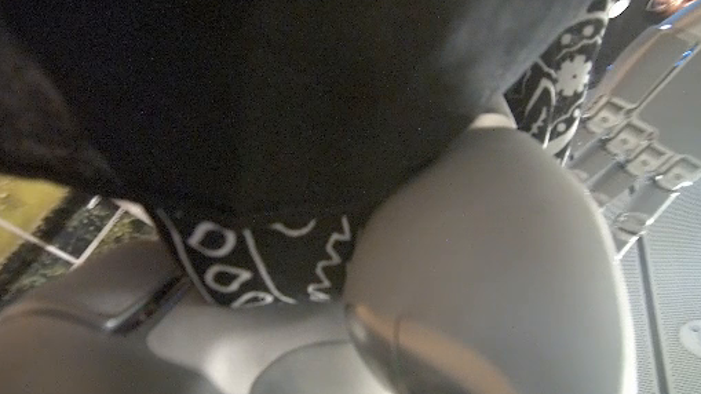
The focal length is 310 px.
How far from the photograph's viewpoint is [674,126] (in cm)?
22.5

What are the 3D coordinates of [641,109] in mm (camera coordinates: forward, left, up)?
(231, -206, 57)

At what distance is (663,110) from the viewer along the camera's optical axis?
225 millimetres

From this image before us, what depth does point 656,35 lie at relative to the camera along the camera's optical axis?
8.78 inches

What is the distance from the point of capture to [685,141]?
22.4 centimetres

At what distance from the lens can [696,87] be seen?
0.21 m

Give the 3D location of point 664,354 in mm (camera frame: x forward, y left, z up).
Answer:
(975, -963, -451)

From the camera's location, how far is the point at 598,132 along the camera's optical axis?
0.25m

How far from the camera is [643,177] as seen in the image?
24.5cm

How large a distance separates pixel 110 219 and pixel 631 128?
1.768 feet

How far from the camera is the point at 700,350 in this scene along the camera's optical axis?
3.083 ft

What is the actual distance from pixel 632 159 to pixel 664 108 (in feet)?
0.12

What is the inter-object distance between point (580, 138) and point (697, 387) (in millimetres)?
1155

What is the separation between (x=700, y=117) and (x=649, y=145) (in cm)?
2.7

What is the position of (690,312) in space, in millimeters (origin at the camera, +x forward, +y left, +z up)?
(1009, -1069, -338)

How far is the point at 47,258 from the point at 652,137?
58.7cm

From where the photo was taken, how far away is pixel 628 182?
9.91 inches
